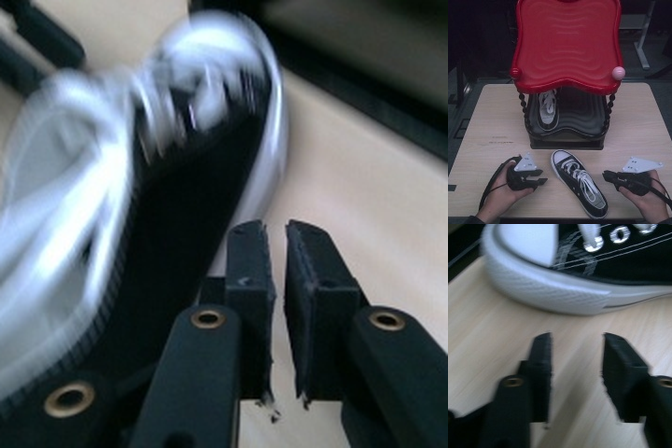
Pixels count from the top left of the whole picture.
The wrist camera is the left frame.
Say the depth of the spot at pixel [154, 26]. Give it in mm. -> Somewhere near 339 mm.
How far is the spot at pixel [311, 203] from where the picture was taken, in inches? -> That's 8 in.
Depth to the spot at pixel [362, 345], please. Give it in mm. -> Estimated at 64 mm.
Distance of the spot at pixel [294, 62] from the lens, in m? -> I'd say 0.27 m.
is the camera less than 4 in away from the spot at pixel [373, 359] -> Yes
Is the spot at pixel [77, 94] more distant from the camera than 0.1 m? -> Yes
